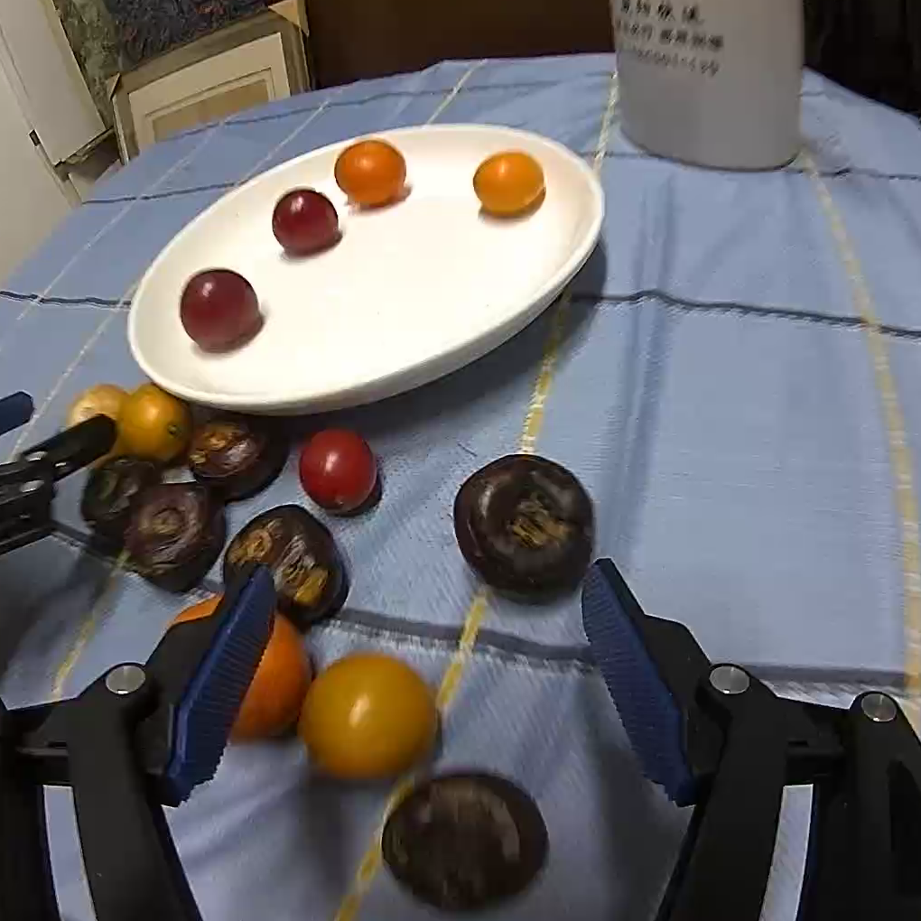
Okay, so there's the white plate at (424, 285). Is the dark chestnut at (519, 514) closer to the camera than that, or farther?
=> Closer
compared to the dark chestnut, is the red fruit at (218, 302) farther from or closer to the camera?
=> Farther
Locate the dark chestnut first; is the red fruit at (218, 302) on its left or right side in the image?
=> Left
Would the gripper, opening to 3 in, be wide enough for the dark chestnut?
=> Yes
